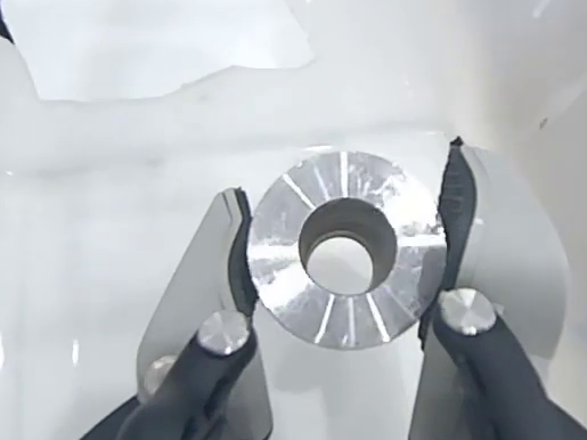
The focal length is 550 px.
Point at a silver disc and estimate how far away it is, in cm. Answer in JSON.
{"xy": [292, 285], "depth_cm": 10.2}
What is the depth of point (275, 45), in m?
0.154
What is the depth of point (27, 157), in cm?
19.1
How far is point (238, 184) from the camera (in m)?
0.198
